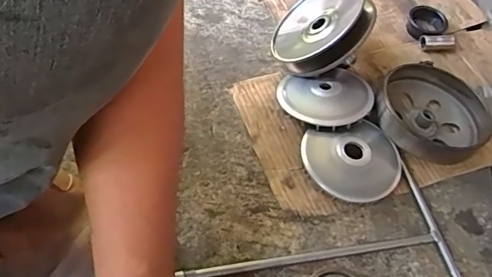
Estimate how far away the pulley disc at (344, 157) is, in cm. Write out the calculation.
Endpoints: (302, 162), (401, 162)
True size ≈ 11.1 cm
Size in pixels = 401 - 302 = 99 px
Focal length ≈ 460 px
Depth = focal length * true size / size in pixels = 460 * 11.1 / 99 = 51.6 cm
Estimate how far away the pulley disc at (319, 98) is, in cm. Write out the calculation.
Endpoints: (280, 105), (374, 93)
True size ≈ 11.5 cm
Size in pixels = sqrt((374 - 280)^2 + (105 - 93)^2) = 95 px
Depth = focal length * true size / size in pixels = 460 * 11.5 / 95 = 55.7 cm
